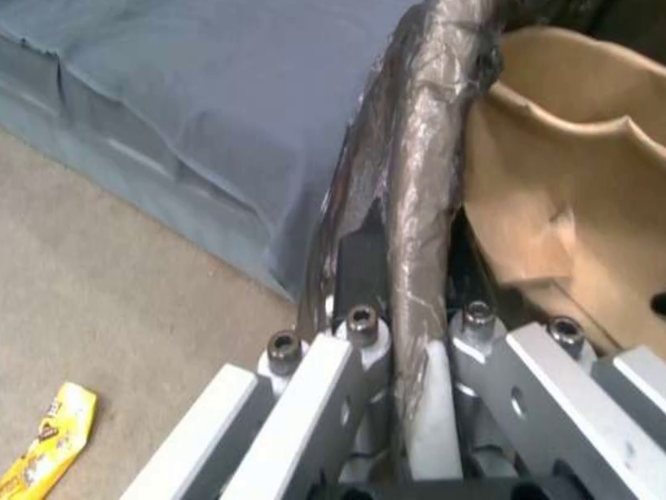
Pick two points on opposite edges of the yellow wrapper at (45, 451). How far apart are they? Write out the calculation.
Physical size ≈ 6.0 cm
Edge pixels: (33, 442), (68, 467)
Apparent size = √((68 − 33)² + (467 − 442)²) = 43 px
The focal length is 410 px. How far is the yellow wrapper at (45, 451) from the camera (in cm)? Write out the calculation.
Depth = focal length × physical size ÷ apparent size = 410 × 6.0 ÷ 43 = 57.2 cm
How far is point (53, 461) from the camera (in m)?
0.542
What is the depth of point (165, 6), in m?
0.686
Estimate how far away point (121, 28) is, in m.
0.640
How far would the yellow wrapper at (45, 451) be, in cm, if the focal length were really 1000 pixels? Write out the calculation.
Depth = focal length × physical size ÷ apparent size = 1000 × 6.0 ÷ 43 = 139.5 cm
